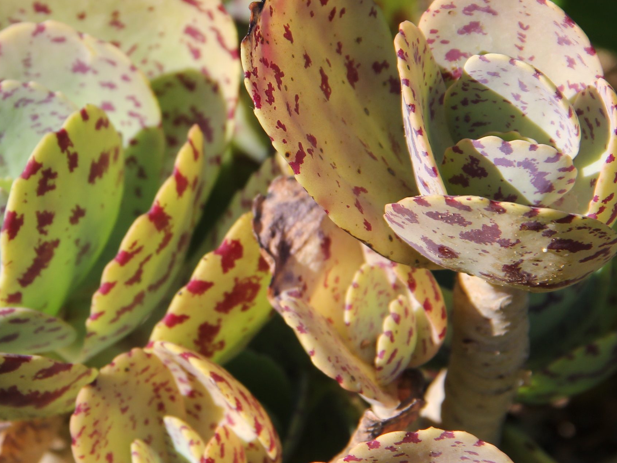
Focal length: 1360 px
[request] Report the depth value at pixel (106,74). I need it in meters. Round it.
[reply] 0.35 m
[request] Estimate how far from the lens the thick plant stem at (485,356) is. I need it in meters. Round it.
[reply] 0.31 m
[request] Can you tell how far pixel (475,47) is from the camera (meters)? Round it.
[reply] 0.29 m
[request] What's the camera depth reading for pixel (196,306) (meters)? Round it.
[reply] 0.32 m
